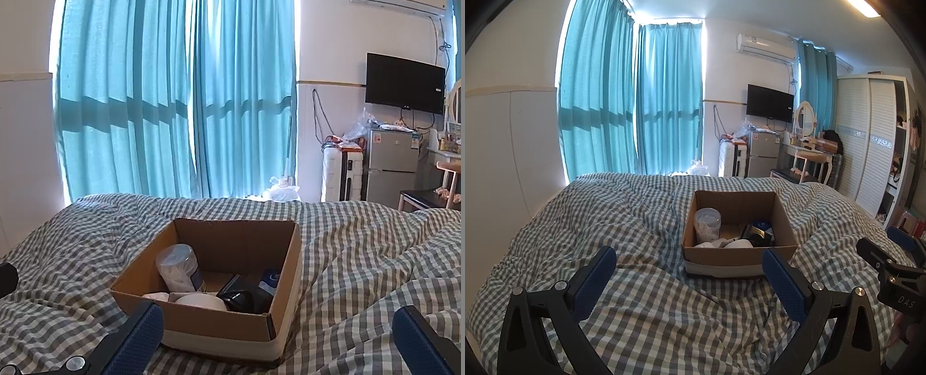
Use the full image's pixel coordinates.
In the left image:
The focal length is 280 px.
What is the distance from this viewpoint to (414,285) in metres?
0.32

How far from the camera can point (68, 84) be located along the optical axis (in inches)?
42.55

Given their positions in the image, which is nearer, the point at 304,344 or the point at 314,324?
the point at 304,344

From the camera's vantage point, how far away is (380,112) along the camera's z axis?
6.787ft

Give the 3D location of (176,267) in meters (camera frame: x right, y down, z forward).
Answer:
(-0.082, 0.116, 0.402)

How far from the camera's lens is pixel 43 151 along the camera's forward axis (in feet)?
2.95

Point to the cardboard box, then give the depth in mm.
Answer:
[224,324], 275 mm

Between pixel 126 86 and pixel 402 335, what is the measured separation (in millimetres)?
1713

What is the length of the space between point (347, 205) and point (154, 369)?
58.6cm

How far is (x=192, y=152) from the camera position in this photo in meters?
2.56

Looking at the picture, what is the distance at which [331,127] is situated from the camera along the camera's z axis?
2.25 m

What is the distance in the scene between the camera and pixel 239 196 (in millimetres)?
2696

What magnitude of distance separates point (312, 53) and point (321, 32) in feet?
0.70

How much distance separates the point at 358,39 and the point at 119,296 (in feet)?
8.12

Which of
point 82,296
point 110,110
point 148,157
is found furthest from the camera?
point 148,157

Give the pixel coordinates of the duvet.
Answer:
(371,283)

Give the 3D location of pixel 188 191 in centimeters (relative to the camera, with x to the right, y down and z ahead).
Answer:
(-36.6, 2.9, 240.8)

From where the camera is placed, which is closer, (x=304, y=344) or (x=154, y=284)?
(x=304, y=344)

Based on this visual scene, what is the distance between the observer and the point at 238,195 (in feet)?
8.83

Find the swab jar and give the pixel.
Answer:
(179, 267)
